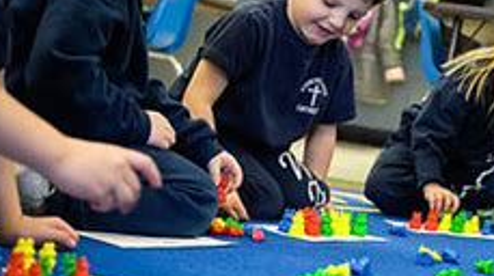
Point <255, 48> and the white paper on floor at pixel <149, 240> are 0.8 metres apart.
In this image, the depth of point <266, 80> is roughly 3.5 metres.
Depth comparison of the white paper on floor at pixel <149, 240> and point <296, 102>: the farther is point <296, 102>.
